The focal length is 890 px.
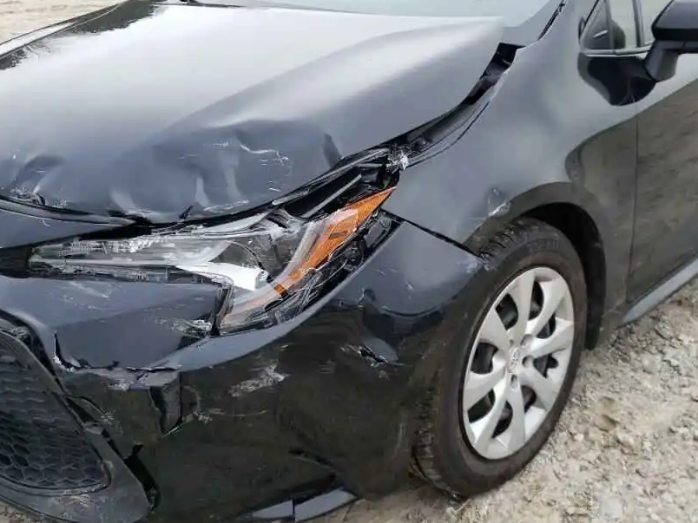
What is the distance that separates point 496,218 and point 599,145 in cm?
50

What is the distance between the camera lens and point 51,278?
1792 mm

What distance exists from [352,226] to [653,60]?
1.18 metres

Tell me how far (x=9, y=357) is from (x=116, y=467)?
31 cm

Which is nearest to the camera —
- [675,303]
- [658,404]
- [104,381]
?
[104,381]

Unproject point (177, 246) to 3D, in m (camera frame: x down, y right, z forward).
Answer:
(-0.03, -0.34, 1.78)

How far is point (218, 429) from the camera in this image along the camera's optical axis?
1.79 m

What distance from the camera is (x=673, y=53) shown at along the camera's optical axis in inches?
97.0

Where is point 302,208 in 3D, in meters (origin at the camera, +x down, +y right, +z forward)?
(-0.11, -0.10, 1.84)

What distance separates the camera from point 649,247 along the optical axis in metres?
2.70

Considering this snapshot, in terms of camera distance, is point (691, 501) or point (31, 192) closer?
point (31, 192)

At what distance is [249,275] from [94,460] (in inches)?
20.4

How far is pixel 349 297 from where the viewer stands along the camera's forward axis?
5.99 feet

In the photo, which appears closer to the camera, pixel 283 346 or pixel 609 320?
pixel 283 346

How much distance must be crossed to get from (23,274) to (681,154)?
1955 millimetres

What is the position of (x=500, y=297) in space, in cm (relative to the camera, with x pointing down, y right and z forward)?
(9, 37, 214)

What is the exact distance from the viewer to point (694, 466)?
2512mm

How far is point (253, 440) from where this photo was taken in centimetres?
182

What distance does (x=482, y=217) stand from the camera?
2018 millimetres

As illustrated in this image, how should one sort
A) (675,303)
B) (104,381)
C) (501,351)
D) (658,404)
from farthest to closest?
(675,303)
(658,404)
(501,351)
(104,381)

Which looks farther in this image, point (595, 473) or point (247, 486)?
point (595, 473)

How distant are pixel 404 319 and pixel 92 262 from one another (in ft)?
2.13

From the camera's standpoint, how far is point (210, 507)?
1.89 m
